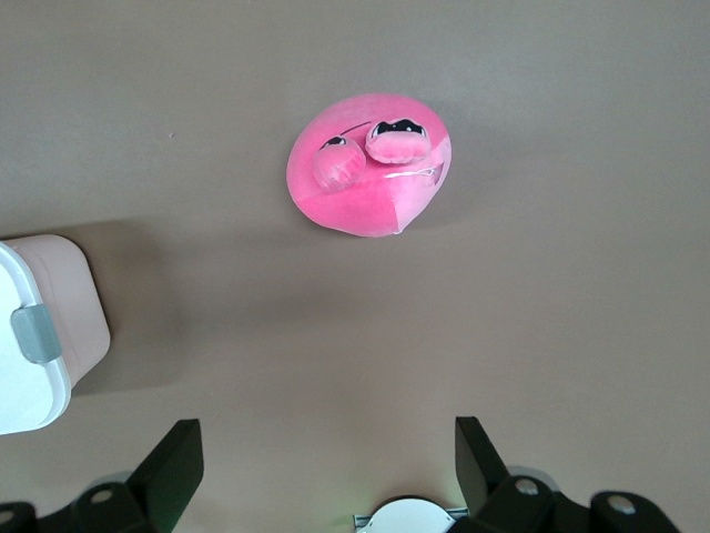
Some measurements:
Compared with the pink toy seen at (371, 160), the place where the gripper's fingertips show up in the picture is lower.
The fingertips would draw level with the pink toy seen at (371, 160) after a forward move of 24.7cm.
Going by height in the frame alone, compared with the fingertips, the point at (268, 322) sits higher.
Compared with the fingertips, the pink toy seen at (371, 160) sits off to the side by 2.5cm to the right.
